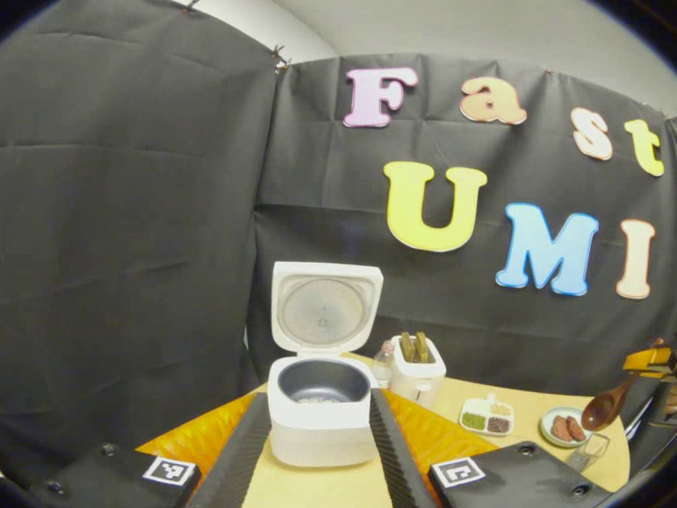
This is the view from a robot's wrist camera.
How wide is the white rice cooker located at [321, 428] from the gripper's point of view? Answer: 24 centimeters
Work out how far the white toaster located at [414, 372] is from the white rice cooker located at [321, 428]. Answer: 33 centimeters
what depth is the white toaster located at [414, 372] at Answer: 67 centimeters
